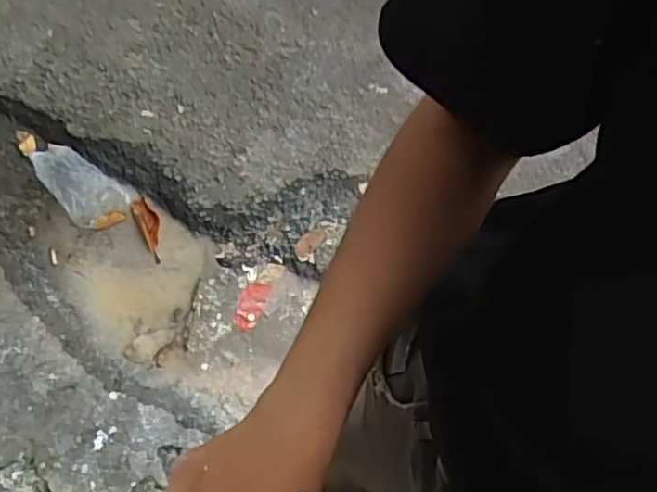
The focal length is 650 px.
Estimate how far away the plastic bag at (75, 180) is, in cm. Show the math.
Endpoints: (27, 153), (127, 218)
Actual size: about 26.8 cm
Size in pixels = sqrt((127 - 27)^2 + (218 - 153)^2) = 119 px
Distance from the camera = focal length * actual size / size in pixels = 650 * 26.8 / 119 = 146.4 cm
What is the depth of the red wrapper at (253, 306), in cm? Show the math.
Endpoints: (261, 282), (239, 330)
Actual size: about 11.4 cm
Size in pixels = sqrt((261 - 239)^2 + (330 - 282)^2) = 53 px
Distance from the camera = focal length * actual size / size in pixels = 650 * 11.4 / 53 = 139.8 cm
